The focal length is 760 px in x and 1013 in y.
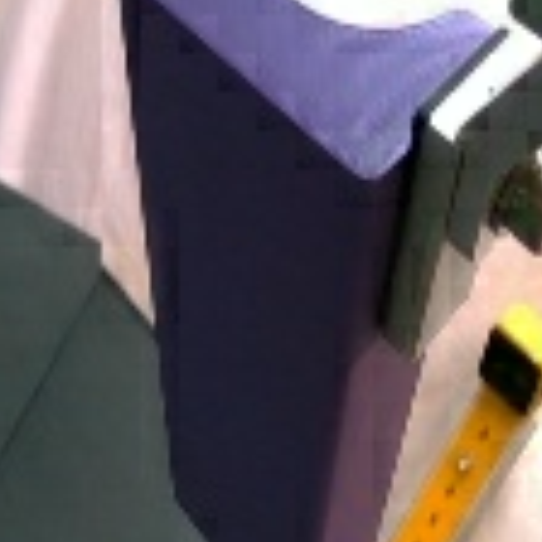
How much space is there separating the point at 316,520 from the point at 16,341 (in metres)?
0.426

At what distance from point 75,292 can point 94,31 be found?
0.307 meters

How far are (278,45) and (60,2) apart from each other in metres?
0.805

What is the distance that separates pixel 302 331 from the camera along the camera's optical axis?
141mm

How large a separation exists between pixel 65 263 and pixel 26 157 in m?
0.268

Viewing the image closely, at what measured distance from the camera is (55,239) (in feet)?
1.966

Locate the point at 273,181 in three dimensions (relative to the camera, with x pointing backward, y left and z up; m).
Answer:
(-0.125, 0.000, 0.011)

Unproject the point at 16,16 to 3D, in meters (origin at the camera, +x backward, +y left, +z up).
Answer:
(-0.896, 0.300, 0.224)

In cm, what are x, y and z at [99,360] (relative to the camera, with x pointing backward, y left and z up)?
(-58.5, 13.4, -5.3)

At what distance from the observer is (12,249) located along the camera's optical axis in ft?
1.824

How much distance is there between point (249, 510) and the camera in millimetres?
191

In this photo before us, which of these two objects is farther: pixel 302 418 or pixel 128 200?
pixel 128 200

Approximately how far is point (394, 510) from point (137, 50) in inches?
20.11

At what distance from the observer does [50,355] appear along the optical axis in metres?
0.579

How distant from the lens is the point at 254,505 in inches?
7.39

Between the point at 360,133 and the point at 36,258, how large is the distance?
50.1cm

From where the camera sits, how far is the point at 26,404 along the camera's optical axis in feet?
1.807

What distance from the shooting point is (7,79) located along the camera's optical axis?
2.871 ft

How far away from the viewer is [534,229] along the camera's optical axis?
0.342 ft
